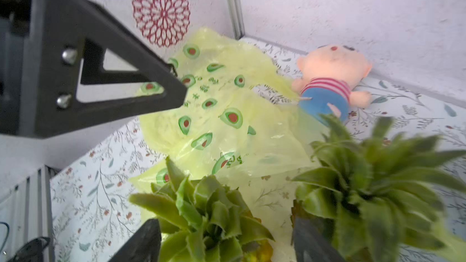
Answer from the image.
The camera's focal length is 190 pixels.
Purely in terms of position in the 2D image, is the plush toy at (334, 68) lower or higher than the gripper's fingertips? higher
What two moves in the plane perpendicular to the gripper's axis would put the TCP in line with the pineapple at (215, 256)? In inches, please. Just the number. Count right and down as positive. (-0.4, 1.9)
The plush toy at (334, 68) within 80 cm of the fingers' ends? yep
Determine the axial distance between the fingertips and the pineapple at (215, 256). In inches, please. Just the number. 0.7
